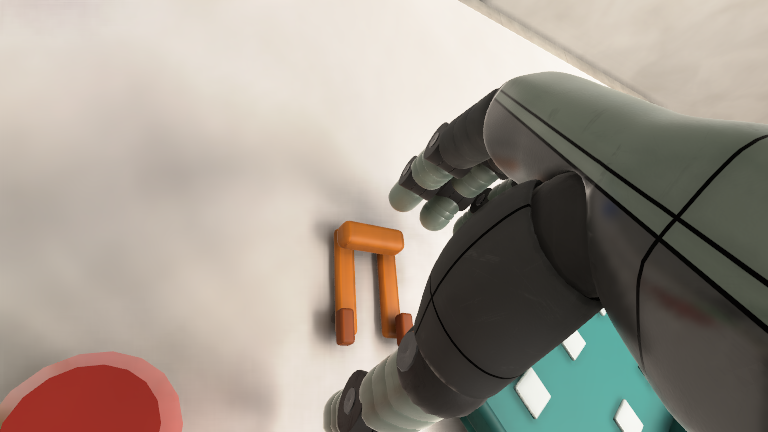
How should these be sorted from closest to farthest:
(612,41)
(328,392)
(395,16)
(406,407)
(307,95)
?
(406,407)
(328,392)
(307,95)
(395,16)
(612,41)

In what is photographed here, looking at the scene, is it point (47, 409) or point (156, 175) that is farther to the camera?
point (156, 175)

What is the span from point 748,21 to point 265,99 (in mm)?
3708

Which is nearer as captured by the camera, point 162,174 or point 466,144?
point 466,144

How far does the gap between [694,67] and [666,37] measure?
1.481ft

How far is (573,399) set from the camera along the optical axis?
0.27m

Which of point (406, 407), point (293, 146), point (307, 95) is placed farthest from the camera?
point (307, 95)

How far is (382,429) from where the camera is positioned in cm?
13.4

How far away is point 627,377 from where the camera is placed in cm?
30.9

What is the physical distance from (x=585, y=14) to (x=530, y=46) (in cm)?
265.5

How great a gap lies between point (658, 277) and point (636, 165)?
0.072 feet

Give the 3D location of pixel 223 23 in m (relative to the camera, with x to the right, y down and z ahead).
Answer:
(-0.106, -0.127, 0.276)

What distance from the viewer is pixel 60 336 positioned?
0.532ft

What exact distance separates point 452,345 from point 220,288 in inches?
5.37

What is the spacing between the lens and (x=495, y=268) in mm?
92

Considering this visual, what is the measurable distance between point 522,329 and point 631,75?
3.70 meters

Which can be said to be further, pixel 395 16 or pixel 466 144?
pixel 395 16

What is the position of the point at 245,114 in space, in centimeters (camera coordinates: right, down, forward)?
(-8.4, -6.1, 25.3)

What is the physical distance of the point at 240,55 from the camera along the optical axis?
271mm

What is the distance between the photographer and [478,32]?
0.46 metres

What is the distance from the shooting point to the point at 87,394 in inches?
3.24

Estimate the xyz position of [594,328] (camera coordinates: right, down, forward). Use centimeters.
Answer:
(15.8, 8.5, 31.5)

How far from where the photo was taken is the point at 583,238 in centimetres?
8.3
